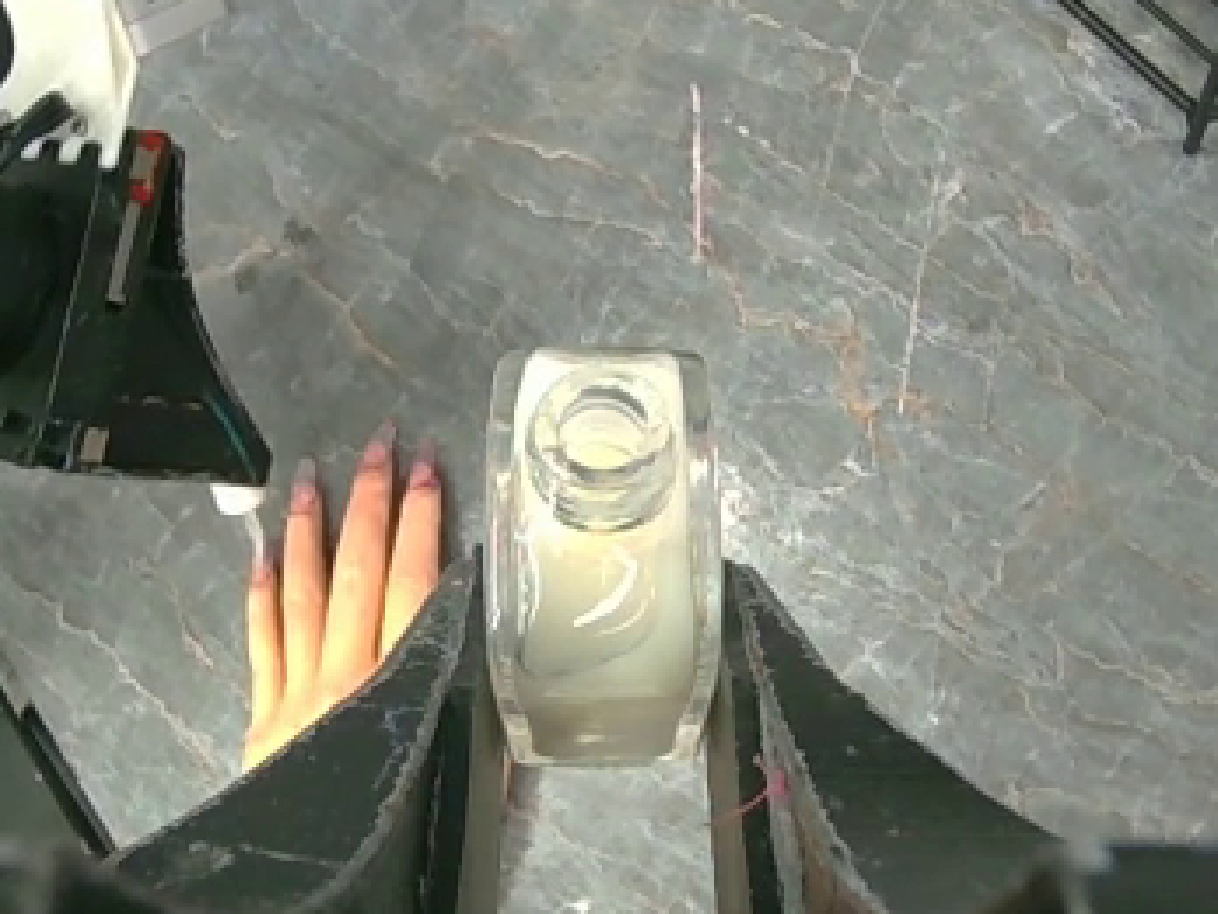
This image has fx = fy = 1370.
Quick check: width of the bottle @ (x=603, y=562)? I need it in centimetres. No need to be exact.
2

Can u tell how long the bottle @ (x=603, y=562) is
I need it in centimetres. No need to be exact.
4

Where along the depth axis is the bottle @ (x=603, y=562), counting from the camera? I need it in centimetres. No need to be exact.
12

